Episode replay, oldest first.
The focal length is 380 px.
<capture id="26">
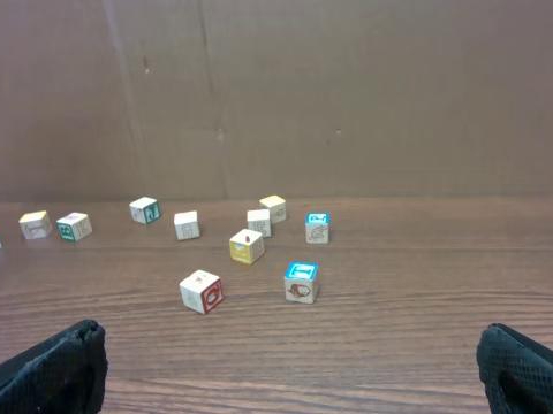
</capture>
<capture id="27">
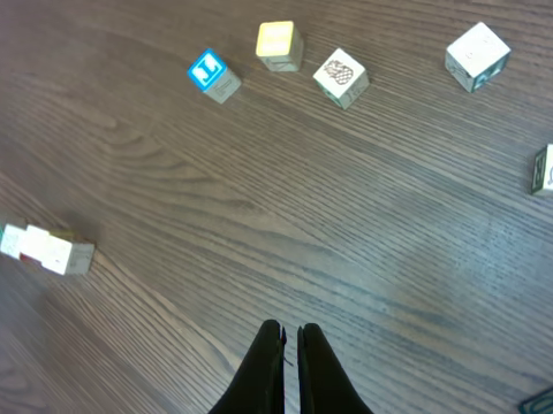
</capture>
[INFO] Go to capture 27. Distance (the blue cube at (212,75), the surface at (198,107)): 5 cm.
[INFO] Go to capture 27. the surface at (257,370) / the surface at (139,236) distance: 33 cm.
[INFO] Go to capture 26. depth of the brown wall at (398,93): 55 cm.
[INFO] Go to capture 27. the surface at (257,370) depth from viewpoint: 7 cm.
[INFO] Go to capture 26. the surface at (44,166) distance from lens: 70 cm.
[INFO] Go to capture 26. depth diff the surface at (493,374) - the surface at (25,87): -55 cm.
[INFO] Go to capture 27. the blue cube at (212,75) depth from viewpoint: 33 cm.
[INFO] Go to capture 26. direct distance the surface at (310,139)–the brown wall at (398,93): 15 cm.
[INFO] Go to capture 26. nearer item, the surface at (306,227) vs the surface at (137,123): The surface at (306,227).
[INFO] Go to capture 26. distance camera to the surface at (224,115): 60 cm.
